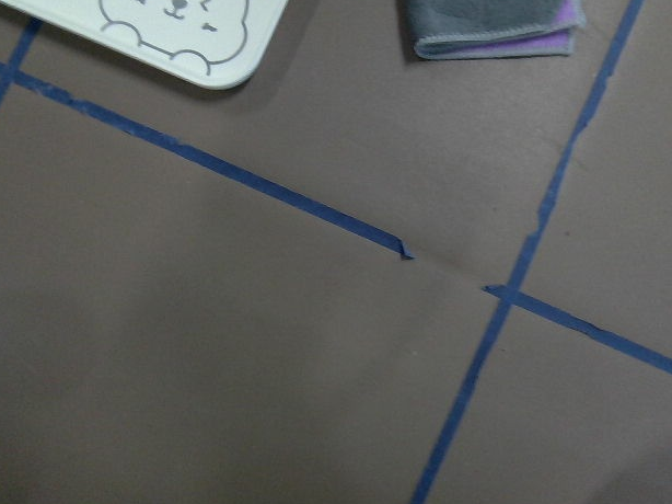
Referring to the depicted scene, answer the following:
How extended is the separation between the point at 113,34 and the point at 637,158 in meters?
0.391

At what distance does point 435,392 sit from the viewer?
0.353 metres

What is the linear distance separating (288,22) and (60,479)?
1.176 feet

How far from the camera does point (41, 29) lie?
1.209ft

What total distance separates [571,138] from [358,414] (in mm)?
251

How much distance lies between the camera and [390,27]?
0.371 meters

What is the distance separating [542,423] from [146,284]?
0.294m

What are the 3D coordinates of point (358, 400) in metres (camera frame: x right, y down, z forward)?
(0.016, 0.103, 0.352)

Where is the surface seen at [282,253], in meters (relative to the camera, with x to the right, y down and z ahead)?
(-0.038, 0.001, 0.359)

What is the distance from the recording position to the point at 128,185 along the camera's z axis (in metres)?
0.361

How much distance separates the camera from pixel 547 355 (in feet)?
1.167

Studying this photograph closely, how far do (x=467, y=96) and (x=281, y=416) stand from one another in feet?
0.867

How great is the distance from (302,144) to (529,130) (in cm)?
16.5

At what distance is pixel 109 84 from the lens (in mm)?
366

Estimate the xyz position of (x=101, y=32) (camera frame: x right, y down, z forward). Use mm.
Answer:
(-170, -159, 367)

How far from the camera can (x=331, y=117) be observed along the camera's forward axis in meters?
0.366

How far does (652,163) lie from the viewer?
0.366 meters

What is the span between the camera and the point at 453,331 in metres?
0.356
